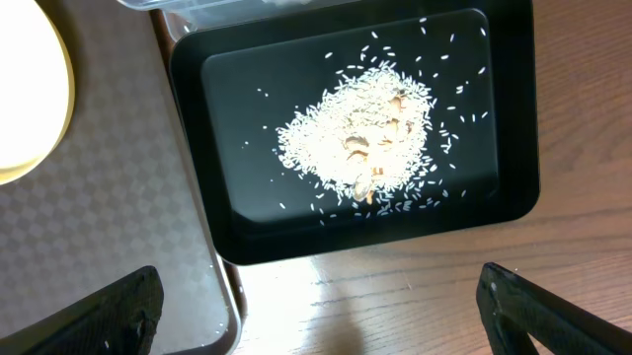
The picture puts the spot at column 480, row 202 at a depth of 30.0 centimeters.
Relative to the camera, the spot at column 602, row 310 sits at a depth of 33.1 centimeters.
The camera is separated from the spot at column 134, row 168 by 29.1 centimeters.
